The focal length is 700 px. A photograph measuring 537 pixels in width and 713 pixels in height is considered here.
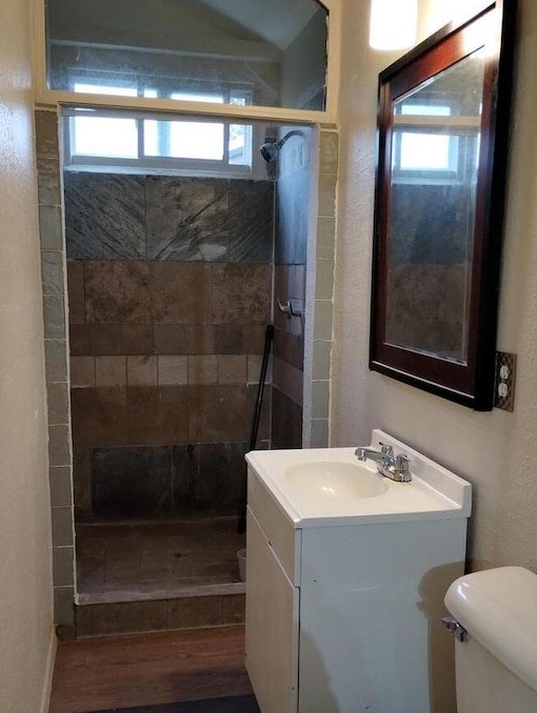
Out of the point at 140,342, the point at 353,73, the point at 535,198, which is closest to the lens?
the point at 535,198

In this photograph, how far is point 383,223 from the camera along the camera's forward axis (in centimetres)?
212

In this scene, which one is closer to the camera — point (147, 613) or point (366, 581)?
point (366, 581)

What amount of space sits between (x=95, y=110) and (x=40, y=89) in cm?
18

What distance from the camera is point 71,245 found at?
3.48 metres

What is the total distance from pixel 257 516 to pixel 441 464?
53cm

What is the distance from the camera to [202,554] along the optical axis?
3.23 meters

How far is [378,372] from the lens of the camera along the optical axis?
2173 mm

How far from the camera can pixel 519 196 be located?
1.43 metres

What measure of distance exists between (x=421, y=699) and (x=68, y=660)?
52.9 inches

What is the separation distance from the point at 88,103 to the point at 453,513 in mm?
1756

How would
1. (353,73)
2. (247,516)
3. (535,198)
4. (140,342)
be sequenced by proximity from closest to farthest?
(535,198), (247,516), (353,73), (140,342)

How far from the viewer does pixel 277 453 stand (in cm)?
205

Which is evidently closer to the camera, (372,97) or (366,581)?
(366,581)

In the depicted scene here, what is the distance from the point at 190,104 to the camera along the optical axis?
2.45 metres

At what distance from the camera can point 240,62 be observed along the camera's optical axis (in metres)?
2.65

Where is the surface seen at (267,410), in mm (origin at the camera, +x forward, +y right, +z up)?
(3840, -3, -299)

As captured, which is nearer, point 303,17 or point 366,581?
point 366,581

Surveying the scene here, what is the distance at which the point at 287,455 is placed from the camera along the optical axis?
6.64ft

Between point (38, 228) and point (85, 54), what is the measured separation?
66 cm

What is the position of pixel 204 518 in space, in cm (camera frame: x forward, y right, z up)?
(374, -34, -88)

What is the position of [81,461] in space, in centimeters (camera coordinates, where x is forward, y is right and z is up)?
(364, -97, -55)

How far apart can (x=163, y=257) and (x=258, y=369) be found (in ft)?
2.53
